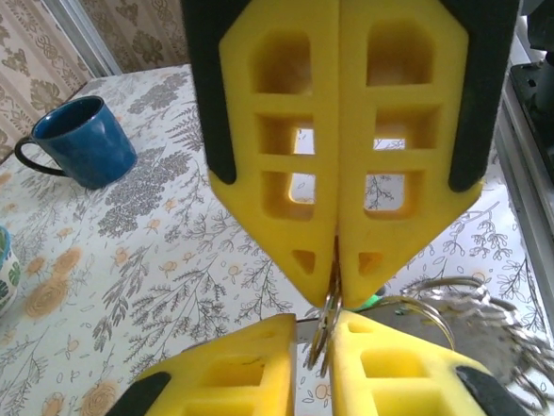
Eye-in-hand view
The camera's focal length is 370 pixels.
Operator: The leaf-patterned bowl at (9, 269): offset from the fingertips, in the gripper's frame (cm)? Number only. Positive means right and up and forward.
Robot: [-27.6, -13.7, 20.2]
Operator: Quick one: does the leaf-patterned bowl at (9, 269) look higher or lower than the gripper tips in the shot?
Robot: higher
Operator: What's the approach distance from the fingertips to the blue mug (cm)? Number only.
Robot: 32.8
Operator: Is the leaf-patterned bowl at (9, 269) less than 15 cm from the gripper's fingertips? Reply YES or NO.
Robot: NO
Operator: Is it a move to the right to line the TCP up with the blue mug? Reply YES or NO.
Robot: NO
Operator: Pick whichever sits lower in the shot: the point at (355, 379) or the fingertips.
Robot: the point at (355, 379)
